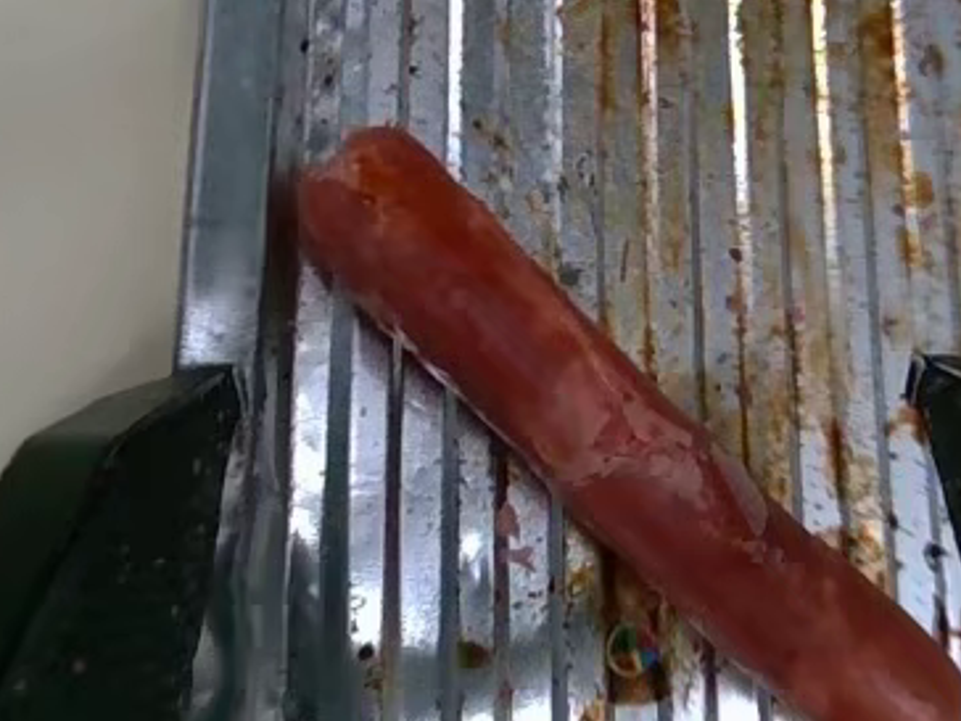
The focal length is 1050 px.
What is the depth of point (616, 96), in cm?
14.0
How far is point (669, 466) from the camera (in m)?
0.119
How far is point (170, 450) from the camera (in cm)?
8.2
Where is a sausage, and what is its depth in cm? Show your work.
Pixel: (616, 445)
Opposite edges: (574, 518), (679, 410)
Apparent size = sqrt((679 - 574)^2 + (518 - 410)^2) = 151 px
Real size: about 1.7 cm
Distance = focal length * real size / apparent size = 1050 * 1.7 / 151 = 11.8 cm
